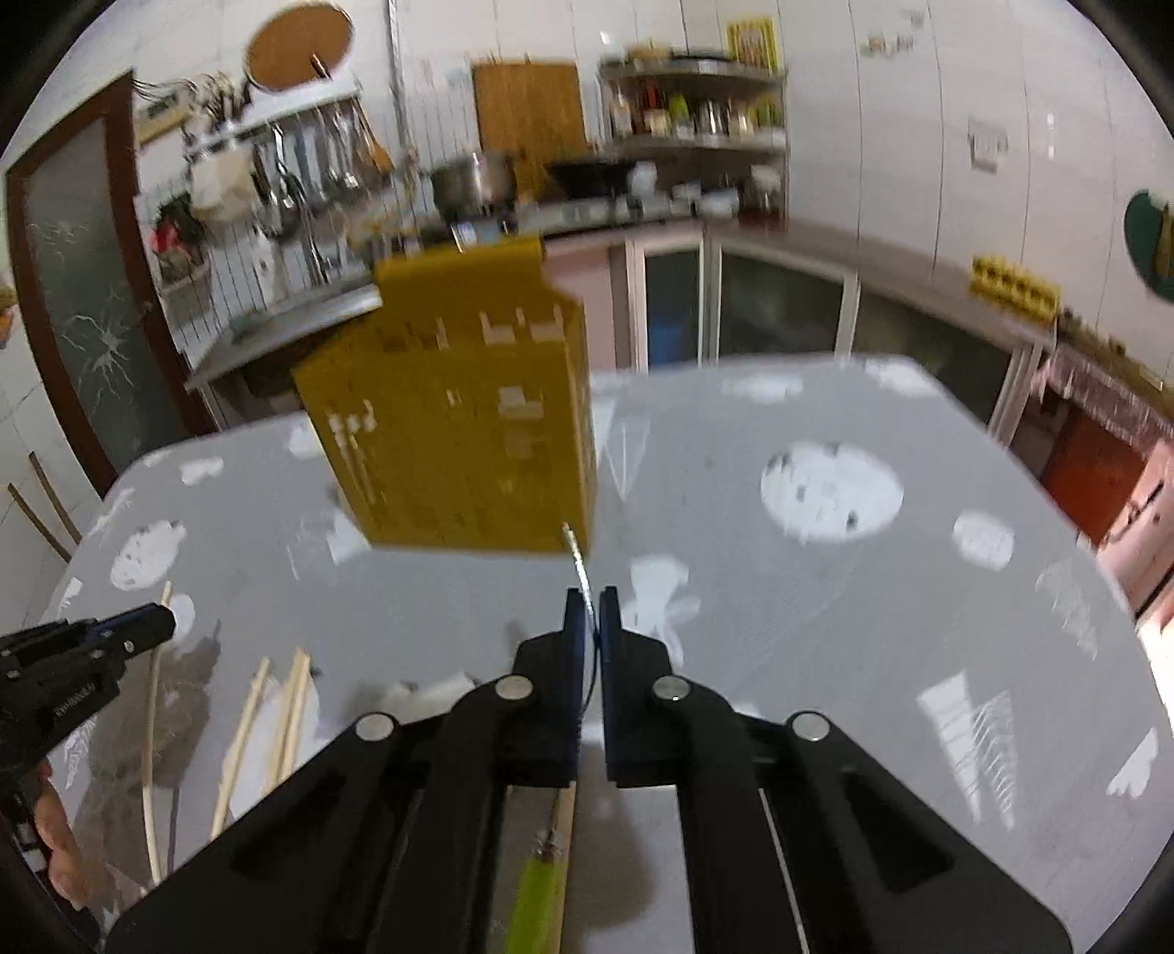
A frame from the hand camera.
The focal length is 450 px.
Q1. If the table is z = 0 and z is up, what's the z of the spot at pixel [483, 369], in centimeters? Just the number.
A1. 11.7

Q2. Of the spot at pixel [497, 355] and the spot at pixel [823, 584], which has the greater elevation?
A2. spot at pixel [497, 355]

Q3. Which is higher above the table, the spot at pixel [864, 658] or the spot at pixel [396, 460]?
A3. spot at pixel [396, 460]

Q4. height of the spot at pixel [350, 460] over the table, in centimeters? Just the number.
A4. 6.8

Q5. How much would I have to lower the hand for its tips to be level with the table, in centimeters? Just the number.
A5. 8.9

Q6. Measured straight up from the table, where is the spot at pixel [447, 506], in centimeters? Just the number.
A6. 3.4

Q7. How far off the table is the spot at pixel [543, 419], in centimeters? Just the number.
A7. 8.9

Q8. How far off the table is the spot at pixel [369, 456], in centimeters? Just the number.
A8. 7.1

